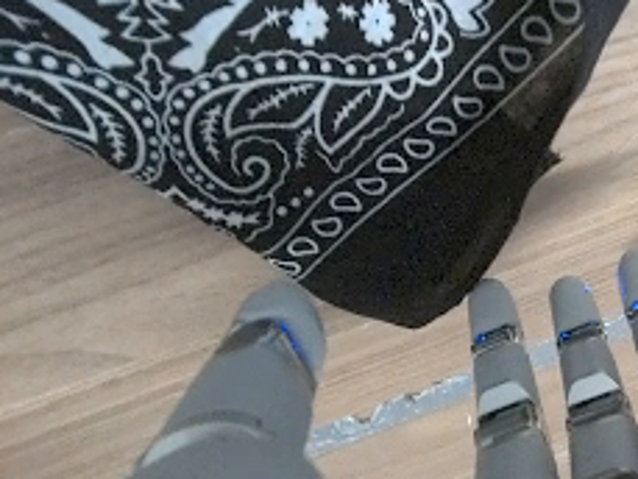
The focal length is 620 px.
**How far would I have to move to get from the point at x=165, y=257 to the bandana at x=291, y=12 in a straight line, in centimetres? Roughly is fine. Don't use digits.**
Nine centimetres

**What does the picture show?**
The picture shows grey robotic fingers near a black and white paisley bandana on a wood-grain surface.

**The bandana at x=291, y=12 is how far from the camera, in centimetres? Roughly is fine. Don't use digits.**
Eighteen centimetres

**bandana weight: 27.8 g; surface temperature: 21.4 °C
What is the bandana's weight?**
The bandana weighs 27.8 g.

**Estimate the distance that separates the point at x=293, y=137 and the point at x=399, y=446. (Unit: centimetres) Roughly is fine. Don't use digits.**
Eighteen centimetres

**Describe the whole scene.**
A black bandana with a white paisley pattern lies on a light wood-grain surface. Grey robotic fingers with small blue accents reach in from the bottom of the view. A shiny silvery strip runs across the surface behind the fingers.

